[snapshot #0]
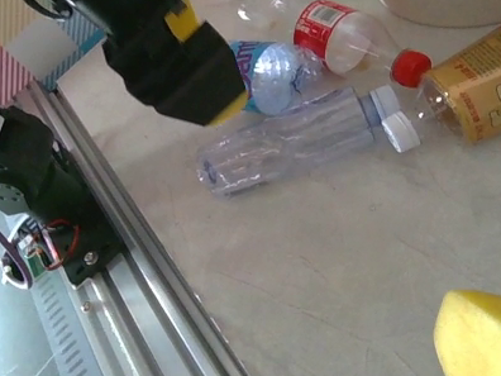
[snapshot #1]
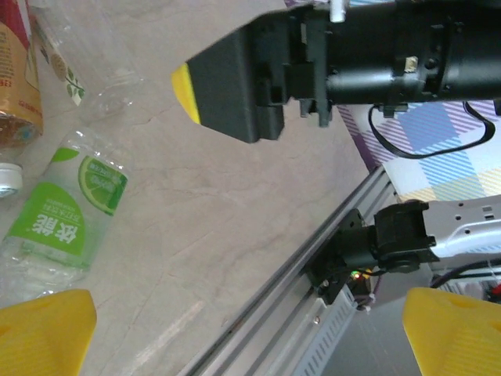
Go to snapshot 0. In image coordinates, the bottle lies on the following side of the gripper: right.
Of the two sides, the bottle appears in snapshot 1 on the left.
